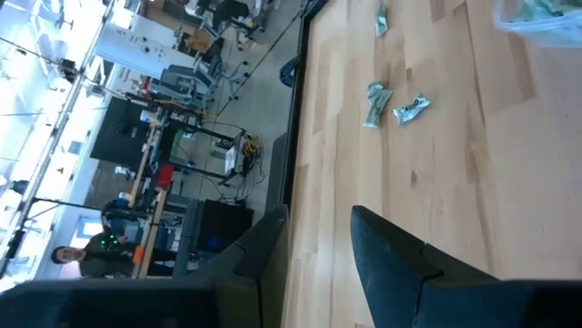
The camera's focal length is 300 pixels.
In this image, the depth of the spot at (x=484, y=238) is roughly 25.7 centimetres.
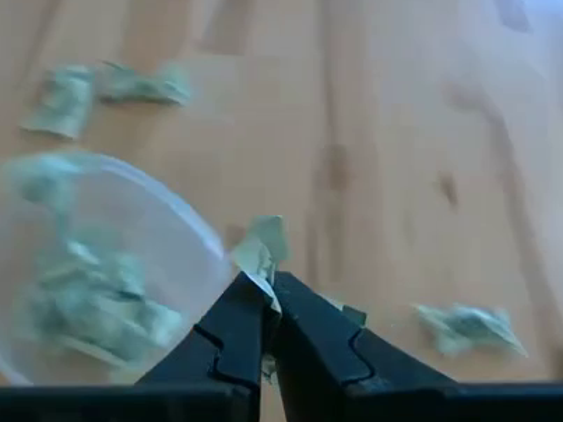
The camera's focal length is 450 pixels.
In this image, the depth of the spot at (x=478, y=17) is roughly 37.9 centimetres.
